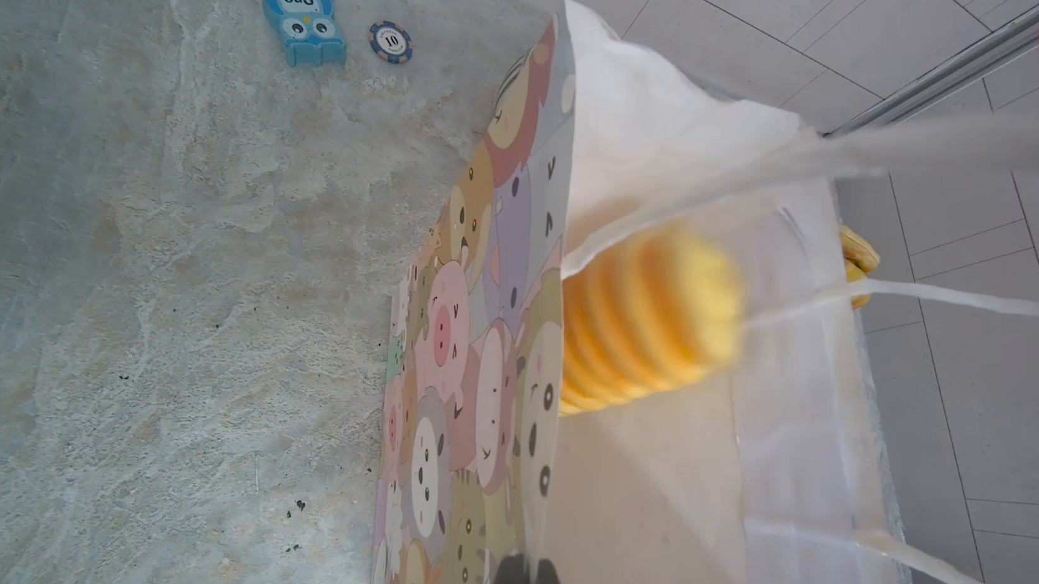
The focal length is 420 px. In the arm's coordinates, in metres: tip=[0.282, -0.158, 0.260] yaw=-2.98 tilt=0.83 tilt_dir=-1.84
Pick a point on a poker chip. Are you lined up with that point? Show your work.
Poker chip: pixel (386, 35)
Where the gripper would land if it went straight down: (393, 501)
Offset right in the image ≈ -0.026 m
Offset up in the image ≈ 0.376 m
Image right, in the arm's axes = (cos(yaw), sin(yaw)) = (cos(-2.98), sin(-2.98)) = (-0.987, -0.161)
Image up, in the arm's axes = (-sin(yaw), cos(yaw)) = (0.161, -0.987)
Move = offset right × image right + offset up × image up = -0.026 × (-0.987, -0.161) + 0.376 × (0.161, -0.987) = (0.086, -0.367) m
Target = tip + move = (0.282, -0.158) + (0.086, -0.367) = (0.368, -0.525) m
Length of the move = √(0.086² + (-0.367)²) = 0.377 m
Lined up (within 0.02 m)? 0.377 ≥ 0.02, so no
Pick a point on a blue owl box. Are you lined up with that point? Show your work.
Blue owl box: pixel (298, 9)
Where the gripper would land if it went straight down: (393, 501)
Offset right in the image ≈ -0.095 m
Offset up in the image ≈ 0.355 m
Image right, in the arm's axes = (cos(yaw), sin(yaw)) = (cos(-2.98), sin(-2.98)) = (-0.987, -0.161)
Image up, in the arm's axes = (-sin(yaw), cos(yaw)) = (0.161, -0.987)
Move = offset right × image right + offset up × image up = -0.095 × (-0.987, -0.161) + 0.355 × (0.161, -0.987) = (0.151, -0.335) m
Target = tip + move = (0.282, -0.158) + (0.151, -0.335) = (0.433, -0.493) m
Length of the move = √(0.151² + (-0.335)²) = 0.367 m
Lined up (within 0.02 m)? 0.367 ≥ 0.02, so no
